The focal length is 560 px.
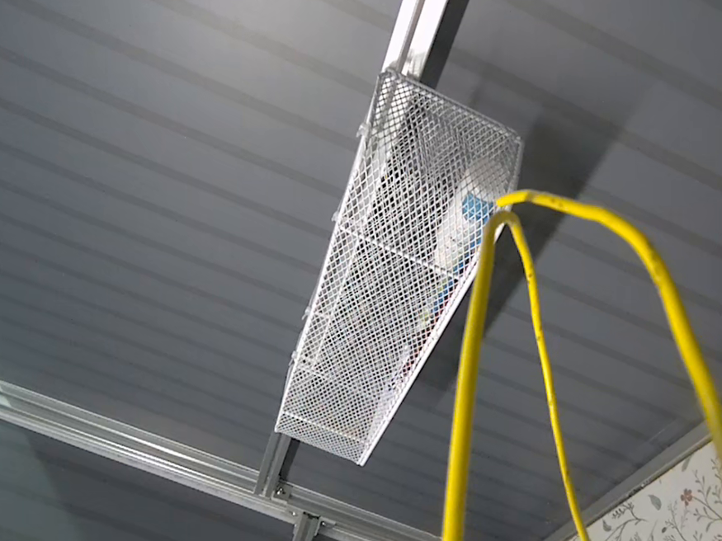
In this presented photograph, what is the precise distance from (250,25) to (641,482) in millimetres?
676

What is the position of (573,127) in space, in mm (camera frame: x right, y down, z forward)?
(176, -111, 435)

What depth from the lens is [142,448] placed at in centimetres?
102.6

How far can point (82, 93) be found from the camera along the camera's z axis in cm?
56.3

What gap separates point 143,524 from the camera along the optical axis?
973 mm

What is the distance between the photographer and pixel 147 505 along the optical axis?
3.258 ft

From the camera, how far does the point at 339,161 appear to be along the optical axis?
52.8cm

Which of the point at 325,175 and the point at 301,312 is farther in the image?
the point at 301,312

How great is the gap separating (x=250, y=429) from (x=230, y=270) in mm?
348

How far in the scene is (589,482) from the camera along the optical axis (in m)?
0.78

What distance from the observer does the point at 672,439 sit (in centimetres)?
66.0

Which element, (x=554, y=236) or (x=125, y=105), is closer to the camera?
(x=554, y=236)

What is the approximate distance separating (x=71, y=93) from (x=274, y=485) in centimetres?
66.5

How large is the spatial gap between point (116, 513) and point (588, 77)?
0.95m

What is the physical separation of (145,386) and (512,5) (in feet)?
2.53

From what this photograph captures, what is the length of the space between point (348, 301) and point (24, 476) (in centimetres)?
70.7

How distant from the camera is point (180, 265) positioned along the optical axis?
0.70 metres

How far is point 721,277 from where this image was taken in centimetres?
48.4

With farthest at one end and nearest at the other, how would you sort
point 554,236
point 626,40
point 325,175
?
point 325,175
point 554,236
point 626,40

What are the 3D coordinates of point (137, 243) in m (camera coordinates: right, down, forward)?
(-0.249, -0.029, 0.690)

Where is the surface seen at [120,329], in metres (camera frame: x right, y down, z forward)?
(-0.319, 0.076, 0.827)

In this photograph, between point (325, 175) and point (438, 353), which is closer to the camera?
point (325, 175)

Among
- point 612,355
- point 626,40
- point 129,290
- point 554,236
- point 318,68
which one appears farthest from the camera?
point 129,290
